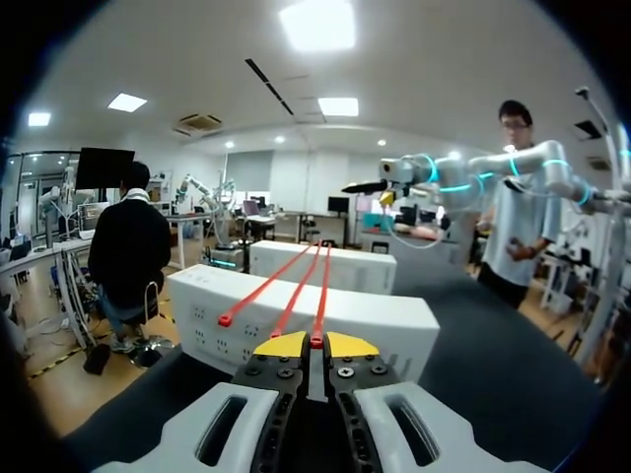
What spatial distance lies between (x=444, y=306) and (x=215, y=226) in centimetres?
287.3

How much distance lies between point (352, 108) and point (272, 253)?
3.351m

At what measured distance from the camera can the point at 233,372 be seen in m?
0.191

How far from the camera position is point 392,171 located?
0.527 metres

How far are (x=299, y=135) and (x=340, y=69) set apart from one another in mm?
2384

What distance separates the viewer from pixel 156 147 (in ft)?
10.636

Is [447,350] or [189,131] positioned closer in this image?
[447,350]

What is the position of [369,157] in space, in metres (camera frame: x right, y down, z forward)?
(1.222, -2.165, 4.793)

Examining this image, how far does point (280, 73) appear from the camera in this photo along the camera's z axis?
6.255ft

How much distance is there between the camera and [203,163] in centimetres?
487.8

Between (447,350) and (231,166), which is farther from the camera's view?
(231,166)

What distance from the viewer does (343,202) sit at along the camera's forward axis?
15.672 feet

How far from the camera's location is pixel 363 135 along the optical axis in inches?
149.53

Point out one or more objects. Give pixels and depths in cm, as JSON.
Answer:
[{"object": "tape", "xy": [323, 298], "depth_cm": 18.1}]

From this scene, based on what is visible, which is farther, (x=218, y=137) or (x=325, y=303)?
(x=218, y=137)

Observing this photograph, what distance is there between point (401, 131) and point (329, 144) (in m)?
1.821

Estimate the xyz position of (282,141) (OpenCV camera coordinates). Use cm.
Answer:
(-89.0, -243.0, 446.9)

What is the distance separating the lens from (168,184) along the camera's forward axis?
372.0 centimetres
